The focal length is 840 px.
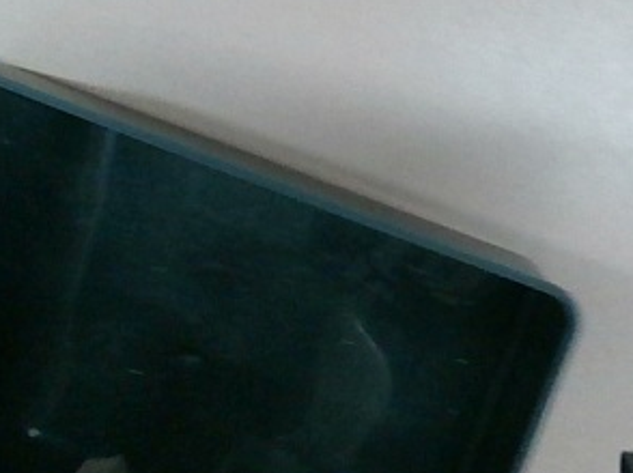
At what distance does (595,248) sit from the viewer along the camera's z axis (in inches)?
15.53

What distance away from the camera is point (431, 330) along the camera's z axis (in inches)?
16.44

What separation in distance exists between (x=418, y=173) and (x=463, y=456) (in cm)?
14.5

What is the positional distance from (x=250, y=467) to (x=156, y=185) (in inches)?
6.03

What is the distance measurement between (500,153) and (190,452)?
0.223 m

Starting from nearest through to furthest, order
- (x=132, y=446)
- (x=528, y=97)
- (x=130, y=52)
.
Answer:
(x=528, y=97) → (x=130, y=52) → (x=132, y=446)

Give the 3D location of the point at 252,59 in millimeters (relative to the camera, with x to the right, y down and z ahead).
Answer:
(-31, -89, 420)

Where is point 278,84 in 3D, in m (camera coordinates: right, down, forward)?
(-0.018, -0.076, 0.419)

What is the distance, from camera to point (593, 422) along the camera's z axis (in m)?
0.407

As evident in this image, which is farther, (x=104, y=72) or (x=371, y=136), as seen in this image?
(x=104, y=72)

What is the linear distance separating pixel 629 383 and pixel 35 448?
0.313 meters

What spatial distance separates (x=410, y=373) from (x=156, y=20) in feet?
0.721

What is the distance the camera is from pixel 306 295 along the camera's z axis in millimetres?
429

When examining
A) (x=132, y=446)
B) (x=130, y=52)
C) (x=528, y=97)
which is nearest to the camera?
(x=528, y=97)

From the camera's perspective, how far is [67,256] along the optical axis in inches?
18.01

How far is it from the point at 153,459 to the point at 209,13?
0.764 feet

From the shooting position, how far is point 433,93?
1.318ft

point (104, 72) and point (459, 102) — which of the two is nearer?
point (459, 102)

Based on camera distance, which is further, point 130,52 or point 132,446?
point 132,446

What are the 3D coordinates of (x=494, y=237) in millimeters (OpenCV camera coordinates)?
(88, 0, 406)

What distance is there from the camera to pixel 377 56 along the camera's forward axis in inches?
15.96

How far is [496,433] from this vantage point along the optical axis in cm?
39.3

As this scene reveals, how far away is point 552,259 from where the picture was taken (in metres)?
0.400
